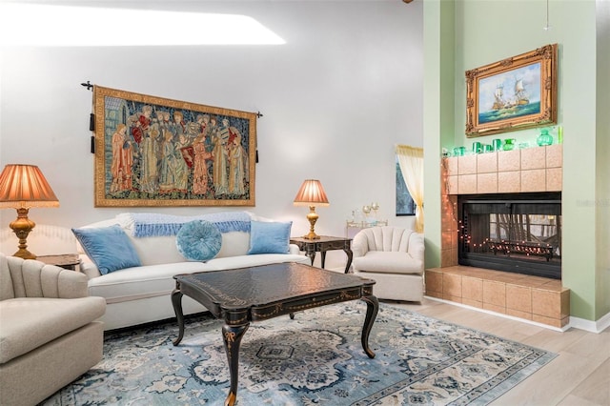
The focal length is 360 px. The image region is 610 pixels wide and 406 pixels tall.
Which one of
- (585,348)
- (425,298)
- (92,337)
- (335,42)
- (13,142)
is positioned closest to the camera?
(92,337)

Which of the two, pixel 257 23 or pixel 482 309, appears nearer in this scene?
pixel 482 309

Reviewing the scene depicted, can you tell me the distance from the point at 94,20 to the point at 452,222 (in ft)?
13.8

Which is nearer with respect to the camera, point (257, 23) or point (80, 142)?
point (80, 142)

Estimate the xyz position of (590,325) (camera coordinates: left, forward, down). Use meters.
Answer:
(-2.28, 2.85, 0.98)

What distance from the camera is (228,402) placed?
1743 millimetres

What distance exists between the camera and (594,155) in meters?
2.83

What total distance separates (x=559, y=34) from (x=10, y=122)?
482 centimetres

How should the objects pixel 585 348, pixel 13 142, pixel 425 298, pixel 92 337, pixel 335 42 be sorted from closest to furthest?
pixel 92 337 < pixel 585 348 < pixel 13 142 < pixel 425 298 < pixel 335 42

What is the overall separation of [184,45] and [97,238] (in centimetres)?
228

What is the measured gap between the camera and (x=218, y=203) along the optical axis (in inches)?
162

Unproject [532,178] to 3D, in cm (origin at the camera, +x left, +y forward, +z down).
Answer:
(-207, 324, -22)

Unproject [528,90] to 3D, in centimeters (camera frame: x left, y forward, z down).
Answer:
(-213, 341, -108)

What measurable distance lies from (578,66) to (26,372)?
13.9ft

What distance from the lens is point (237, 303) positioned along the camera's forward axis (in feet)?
6.15

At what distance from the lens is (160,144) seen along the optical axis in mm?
3727

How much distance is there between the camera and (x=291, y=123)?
4.72 meters

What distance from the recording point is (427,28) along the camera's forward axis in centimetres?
400

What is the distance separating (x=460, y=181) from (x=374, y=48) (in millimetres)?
2820

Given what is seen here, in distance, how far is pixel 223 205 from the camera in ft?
13.7

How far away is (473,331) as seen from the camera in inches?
111

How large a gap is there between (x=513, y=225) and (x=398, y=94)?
3.06 meters

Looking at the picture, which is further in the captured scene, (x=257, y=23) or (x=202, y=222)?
(x=257, y=23)
